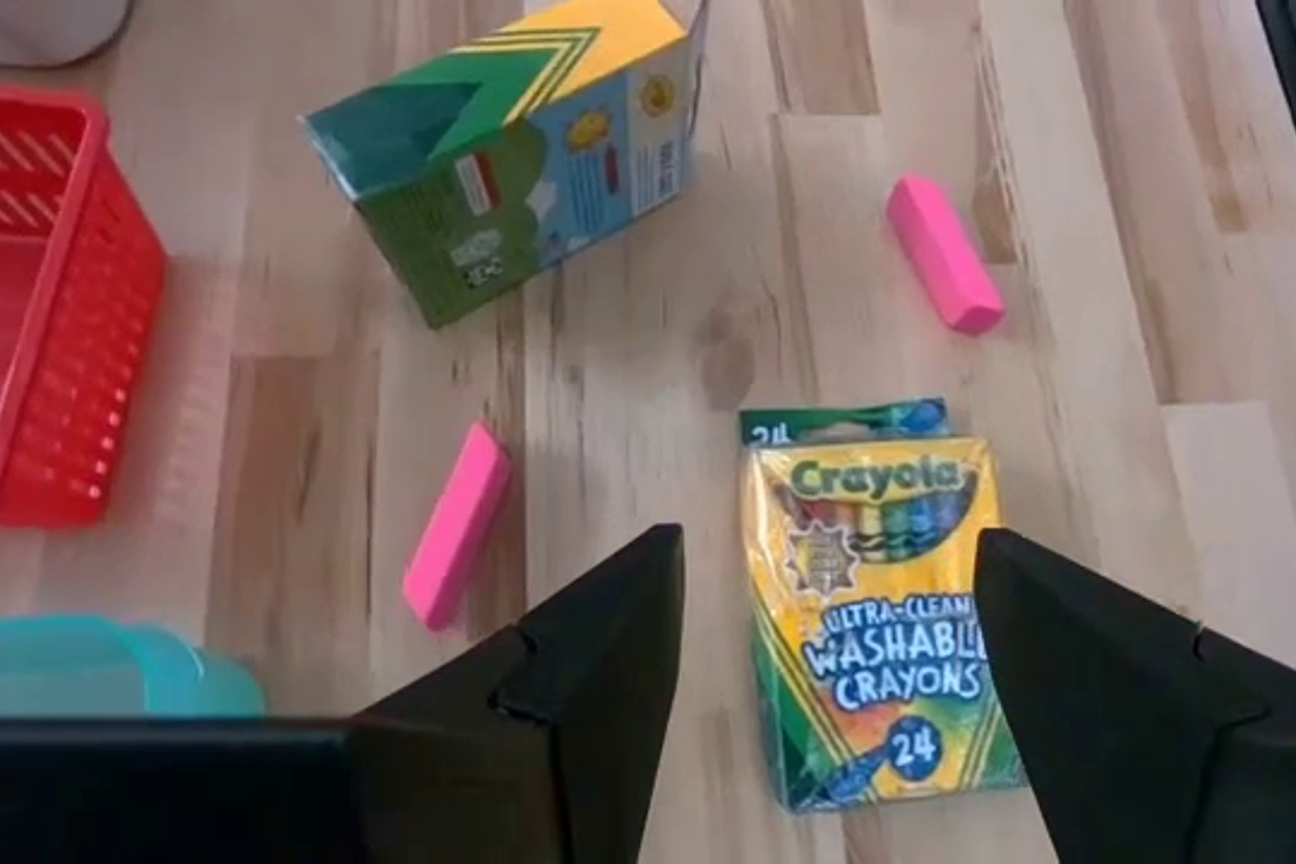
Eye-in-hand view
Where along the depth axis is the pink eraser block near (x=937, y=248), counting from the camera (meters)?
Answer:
~0.260 m
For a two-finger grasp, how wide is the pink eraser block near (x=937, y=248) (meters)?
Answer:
~0.021 m
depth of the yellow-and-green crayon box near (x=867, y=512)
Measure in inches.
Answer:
~8.7 in
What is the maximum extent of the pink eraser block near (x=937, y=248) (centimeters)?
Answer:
~5.7 cm
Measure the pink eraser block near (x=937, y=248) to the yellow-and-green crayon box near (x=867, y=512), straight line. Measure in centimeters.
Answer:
~9.8 cm
